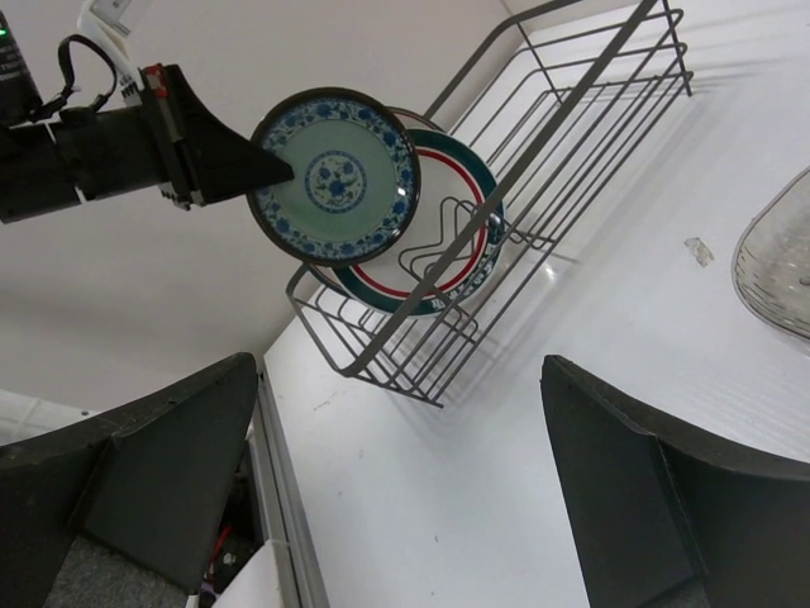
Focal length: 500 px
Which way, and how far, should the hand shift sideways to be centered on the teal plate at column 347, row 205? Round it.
left 6 cm
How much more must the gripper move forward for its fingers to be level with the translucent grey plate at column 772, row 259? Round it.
roughly 13 cm
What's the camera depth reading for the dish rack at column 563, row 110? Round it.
roughly 37 cm
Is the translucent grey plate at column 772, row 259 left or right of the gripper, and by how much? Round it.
right 22 cm
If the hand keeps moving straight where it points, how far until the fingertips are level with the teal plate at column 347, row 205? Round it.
roughly 26 cm
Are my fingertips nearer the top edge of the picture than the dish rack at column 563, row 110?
no
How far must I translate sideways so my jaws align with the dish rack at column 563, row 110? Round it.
right 11 cm
